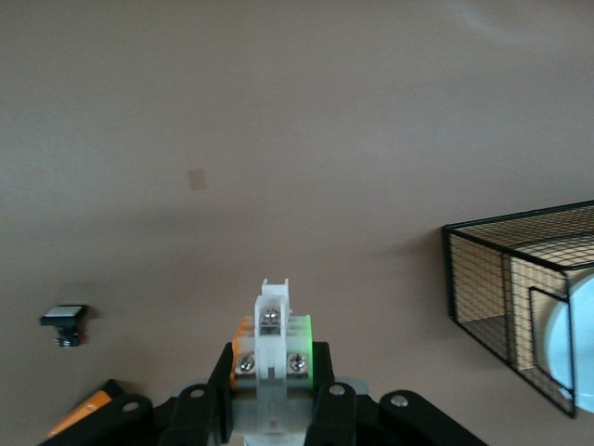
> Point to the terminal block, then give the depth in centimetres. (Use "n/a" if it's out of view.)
(271, 348), 13.2 cm
